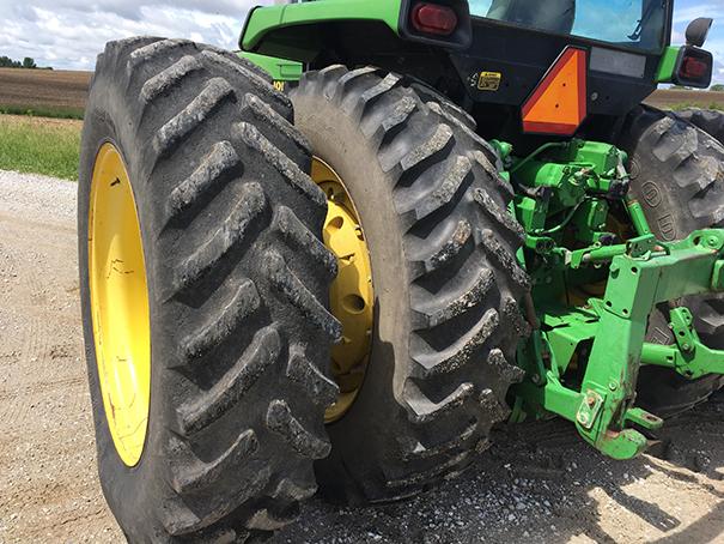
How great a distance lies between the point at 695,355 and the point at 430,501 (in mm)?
1170

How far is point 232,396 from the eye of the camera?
159cm

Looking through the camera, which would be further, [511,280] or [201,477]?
[511,280]

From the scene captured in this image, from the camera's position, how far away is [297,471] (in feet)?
5.82

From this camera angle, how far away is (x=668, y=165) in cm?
298

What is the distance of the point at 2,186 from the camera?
855cm

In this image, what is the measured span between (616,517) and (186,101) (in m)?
2.30

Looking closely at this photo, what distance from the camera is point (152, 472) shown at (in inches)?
70.3

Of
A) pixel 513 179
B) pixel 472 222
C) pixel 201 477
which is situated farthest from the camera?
pixel 513 179

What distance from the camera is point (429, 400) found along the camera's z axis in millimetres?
2023

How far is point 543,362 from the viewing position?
99.3 inches

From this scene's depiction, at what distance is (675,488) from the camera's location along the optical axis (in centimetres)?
291

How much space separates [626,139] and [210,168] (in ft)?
7.65

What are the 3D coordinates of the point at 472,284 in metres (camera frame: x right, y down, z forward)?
(0.32, 0.04, 1.94)

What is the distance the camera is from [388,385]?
6.93ft

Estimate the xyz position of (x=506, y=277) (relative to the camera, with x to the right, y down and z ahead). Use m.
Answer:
(0.44, 0.02, 2.02)

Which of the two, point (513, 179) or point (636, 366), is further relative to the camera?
point (513, 179)

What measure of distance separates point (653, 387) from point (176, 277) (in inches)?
92.8

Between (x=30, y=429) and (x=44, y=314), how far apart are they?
5.04 ft

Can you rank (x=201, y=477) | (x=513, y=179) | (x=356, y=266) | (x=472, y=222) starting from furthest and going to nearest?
(x=513, y=179) > (x=356, y=266) > (x=472, y=222) > (x=201, y=477)

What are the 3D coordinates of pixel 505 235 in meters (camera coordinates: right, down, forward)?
(0.44, -0.11, 2.02)

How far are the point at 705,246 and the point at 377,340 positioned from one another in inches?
46.8

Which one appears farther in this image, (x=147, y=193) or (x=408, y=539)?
(x=408, y=539)
